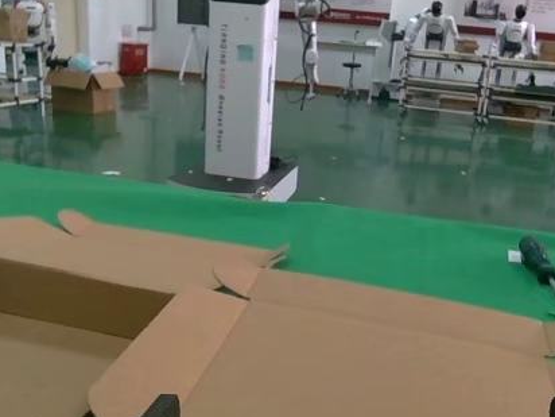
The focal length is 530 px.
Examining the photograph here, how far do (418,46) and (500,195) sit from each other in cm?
297.2

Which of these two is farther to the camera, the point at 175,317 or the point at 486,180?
the point at 486,180

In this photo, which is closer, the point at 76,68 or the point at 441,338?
the point at 441,338

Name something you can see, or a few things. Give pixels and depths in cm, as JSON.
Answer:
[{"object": "lid", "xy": [403, 390], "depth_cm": 39.2}]

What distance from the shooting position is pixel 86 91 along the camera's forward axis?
524.6 centimetres

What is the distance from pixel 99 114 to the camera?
17.064ft

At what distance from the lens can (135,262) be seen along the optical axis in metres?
0.58

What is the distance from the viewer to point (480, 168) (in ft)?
13.47

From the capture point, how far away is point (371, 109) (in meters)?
5.96

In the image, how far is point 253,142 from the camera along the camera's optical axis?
101.24 inches

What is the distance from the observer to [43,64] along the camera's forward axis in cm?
520.3

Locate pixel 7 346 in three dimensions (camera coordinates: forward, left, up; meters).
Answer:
(0.466, 0.225, -0.115)

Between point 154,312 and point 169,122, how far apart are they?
4.68m

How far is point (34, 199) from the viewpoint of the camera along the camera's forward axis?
802 millimetres

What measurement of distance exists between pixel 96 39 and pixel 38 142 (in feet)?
9.16

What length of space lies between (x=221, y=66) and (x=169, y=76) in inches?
197.00

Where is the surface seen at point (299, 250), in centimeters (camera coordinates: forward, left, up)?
(68.3, -3.0, -5.3)

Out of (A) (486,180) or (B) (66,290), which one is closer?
(B) (66,290)
